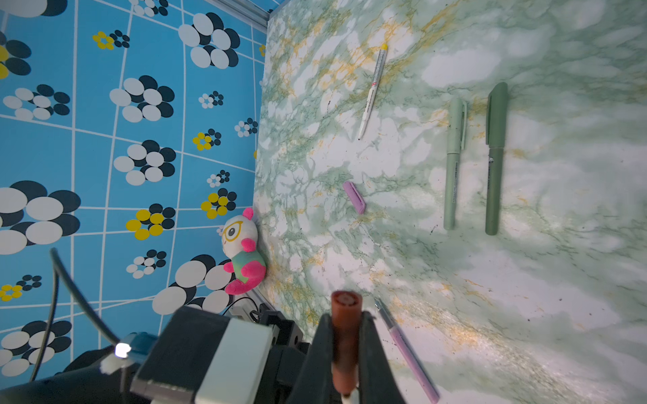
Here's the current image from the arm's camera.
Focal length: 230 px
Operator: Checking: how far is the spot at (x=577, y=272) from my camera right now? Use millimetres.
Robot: About 184 millimetres.
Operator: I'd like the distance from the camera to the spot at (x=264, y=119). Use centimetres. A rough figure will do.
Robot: 63 centimetres.
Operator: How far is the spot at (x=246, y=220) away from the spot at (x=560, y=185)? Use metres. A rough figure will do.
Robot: My estimate is 0.61 metres.
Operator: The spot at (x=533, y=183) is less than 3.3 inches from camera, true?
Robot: No.
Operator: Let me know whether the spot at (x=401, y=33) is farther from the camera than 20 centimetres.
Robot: Yes.
